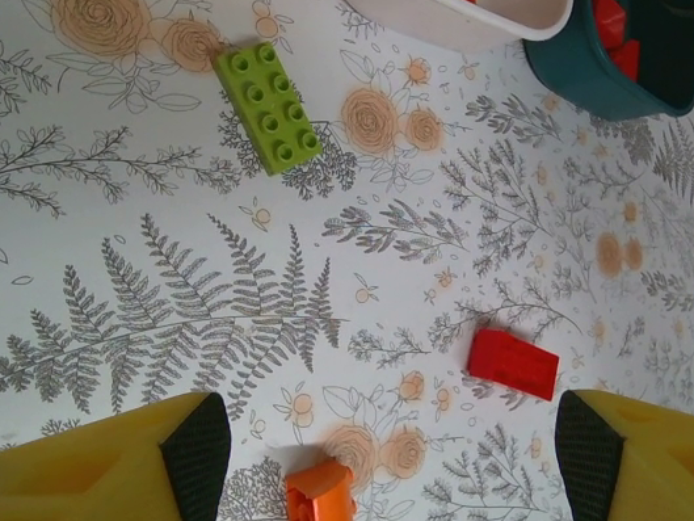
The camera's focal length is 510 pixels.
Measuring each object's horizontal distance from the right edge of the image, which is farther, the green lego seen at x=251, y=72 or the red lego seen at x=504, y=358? the green lego
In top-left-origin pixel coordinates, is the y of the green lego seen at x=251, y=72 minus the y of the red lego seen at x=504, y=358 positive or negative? negative
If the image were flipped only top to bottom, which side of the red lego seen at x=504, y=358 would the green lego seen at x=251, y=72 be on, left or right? left
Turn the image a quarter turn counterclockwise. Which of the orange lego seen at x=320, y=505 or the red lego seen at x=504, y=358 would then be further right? the orange lego
